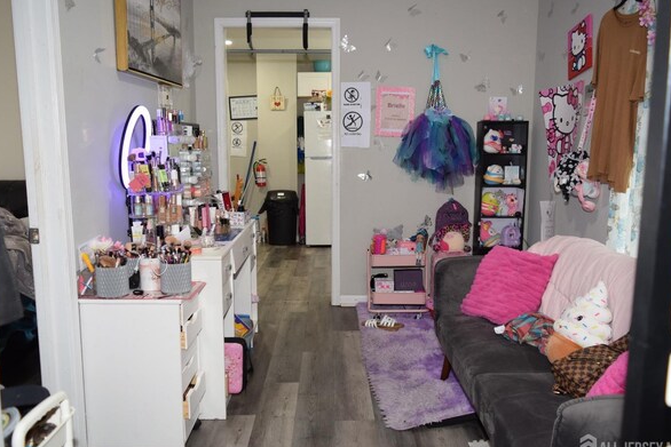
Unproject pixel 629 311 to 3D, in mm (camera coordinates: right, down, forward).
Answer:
(1089, 327, 1992)

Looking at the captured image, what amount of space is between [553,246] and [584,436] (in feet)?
5.15

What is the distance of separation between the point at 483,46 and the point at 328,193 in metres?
2.85

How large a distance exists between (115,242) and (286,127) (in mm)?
4731

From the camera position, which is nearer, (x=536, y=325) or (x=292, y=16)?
(x=536, y=325)

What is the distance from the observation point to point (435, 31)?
13.3ft

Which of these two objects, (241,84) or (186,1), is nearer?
(186,1)

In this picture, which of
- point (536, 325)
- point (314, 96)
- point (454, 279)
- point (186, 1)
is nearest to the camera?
point (536, 325)

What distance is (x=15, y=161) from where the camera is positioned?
153 inches

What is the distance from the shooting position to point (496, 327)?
2.49 m

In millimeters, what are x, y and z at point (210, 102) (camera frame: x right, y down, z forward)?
(-950, -919, 4068)

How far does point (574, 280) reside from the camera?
7.97 feet

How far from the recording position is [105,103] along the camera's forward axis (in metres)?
2.41

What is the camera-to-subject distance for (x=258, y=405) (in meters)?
2.69

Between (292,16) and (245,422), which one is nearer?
(245,422)

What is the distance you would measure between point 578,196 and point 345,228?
1.77 m

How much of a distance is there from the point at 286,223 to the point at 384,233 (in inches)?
106

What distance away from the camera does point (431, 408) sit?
2583 mm

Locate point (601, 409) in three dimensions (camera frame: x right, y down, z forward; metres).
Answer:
(0.68, 0.47, 1.36)

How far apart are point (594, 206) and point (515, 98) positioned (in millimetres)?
1408

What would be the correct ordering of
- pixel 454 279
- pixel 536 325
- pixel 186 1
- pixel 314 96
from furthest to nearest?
pixel 314 96, pixel 186 1, pixel 454 279, pixel 536 325

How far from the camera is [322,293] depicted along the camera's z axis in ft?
15.3

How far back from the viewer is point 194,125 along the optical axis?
11.4 ft
